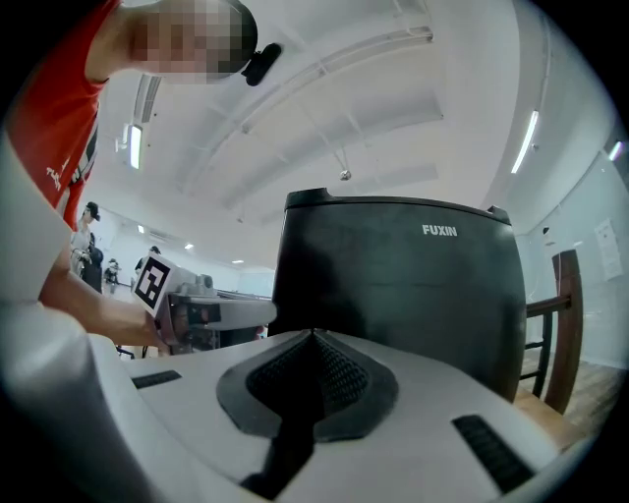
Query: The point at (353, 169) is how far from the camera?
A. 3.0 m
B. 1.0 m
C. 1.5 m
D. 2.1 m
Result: A.
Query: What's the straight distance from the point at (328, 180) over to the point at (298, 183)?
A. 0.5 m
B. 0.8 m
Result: B.
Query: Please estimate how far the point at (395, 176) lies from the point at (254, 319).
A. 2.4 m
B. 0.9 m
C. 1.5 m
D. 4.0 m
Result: D.
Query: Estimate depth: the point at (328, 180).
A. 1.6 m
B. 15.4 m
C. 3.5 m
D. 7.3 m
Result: C.
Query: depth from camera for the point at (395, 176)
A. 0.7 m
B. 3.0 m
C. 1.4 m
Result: B.
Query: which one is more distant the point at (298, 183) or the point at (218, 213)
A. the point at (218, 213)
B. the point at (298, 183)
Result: A.
